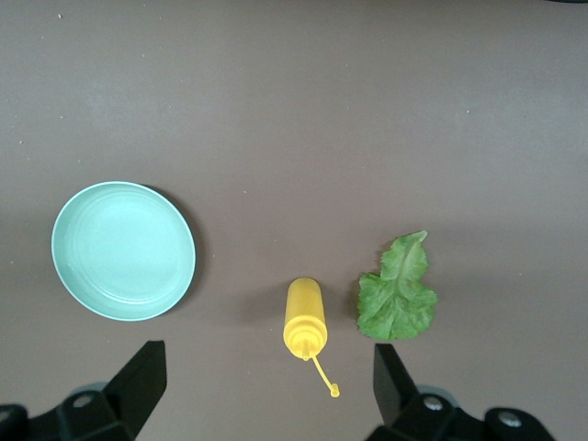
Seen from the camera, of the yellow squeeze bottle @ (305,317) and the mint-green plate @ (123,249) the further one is the mint-green plate.
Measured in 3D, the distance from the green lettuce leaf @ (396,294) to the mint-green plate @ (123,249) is 15.5 in.
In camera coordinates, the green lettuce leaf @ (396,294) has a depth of 19.8 in.
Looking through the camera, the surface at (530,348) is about 20.7 in away.
